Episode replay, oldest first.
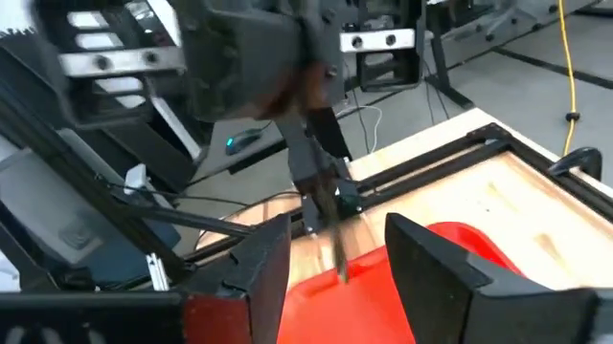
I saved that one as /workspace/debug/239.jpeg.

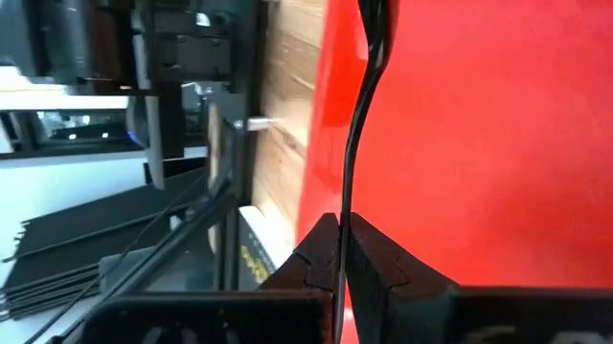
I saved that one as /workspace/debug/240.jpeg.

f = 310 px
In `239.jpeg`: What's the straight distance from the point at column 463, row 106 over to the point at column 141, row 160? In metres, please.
2.62m
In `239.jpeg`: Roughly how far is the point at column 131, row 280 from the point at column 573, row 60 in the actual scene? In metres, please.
3.08m
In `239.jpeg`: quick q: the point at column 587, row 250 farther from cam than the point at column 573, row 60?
No
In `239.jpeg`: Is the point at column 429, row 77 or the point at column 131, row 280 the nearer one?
The point at column 131, row 280
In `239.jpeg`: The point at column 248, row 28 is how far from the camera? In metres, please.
0.12m
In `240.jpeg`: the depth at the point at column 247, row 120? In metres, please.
0.27m
